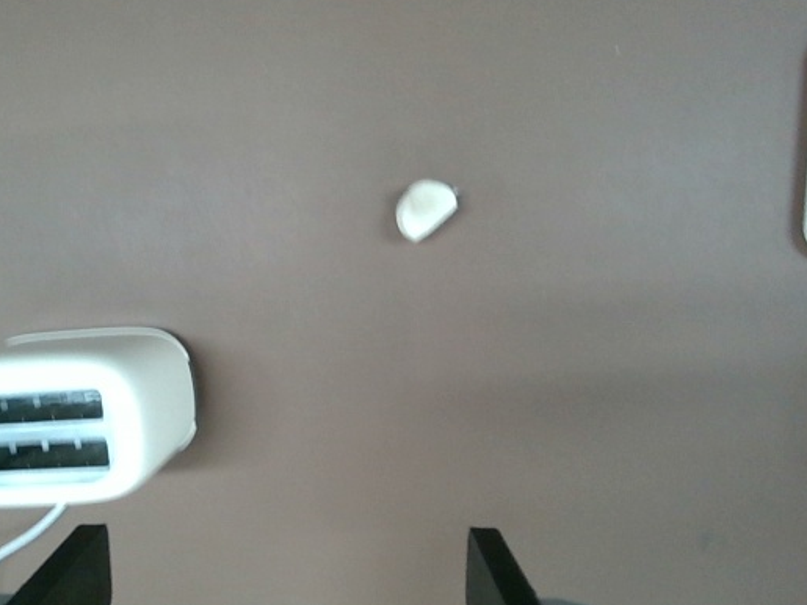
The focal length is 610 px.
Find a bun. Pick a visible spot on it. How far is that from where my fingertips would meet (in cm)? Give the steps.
Where the fingertips would meet: pixel (288, 564), depth ≈ 16.4 cm
Bun: pixel (423, 210), depth ≈ 58.9 cm
Forward = object depth - fingertip depth = 58.9 - 16.4 = 42.5 cm
Right of the fingertips ≈ 10.5 cm
Down from the fingertips ≈ -18.2 cm
Distance = √(forward² + right² + down²) = √(42.5² + 10.5² + (-18.2)²) = 47.4 cm
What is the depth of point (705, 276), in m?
0.604
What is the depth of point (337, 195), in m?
0.619
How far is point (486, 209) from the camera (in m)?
0.611
